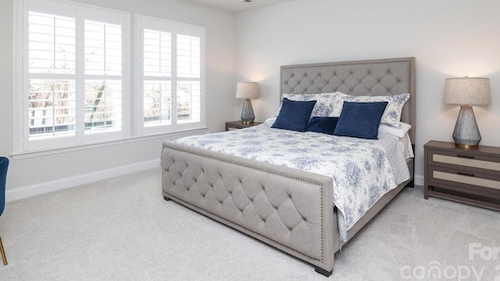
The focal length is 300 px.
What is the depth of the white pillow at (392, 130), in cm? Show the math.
Edges: (379, 125), (408, 134)
Physical size: about 33.4 cm
Apparent size = sqrt((408 - 379)^2 + (134 - 125)^2) = 30 px
Distance from the camera = focal length * physical size / apparent size = 300 * 33.4 / 30 = 334.0 cm
